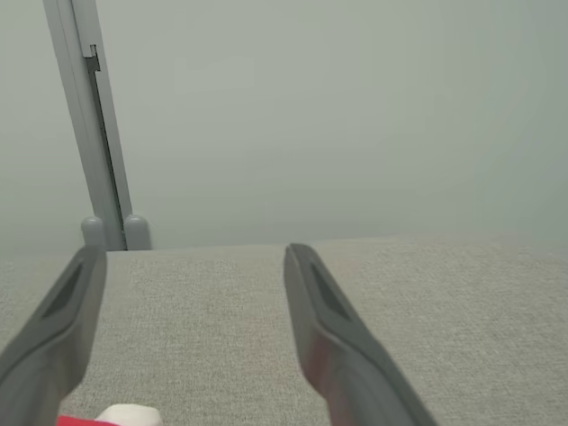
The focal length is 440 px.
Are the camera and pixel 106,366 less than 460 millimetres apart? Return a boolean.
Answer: True
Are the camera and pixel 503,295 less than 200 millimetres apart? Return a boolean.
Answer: False
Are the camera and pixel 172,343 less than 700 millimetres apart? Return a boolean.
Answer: True
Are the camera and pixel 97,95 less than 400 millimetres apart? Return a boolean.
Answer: False
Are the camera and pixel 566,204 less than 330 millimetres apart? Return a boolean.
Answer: False
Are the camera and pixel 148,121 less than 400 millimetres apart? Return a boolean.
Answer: False
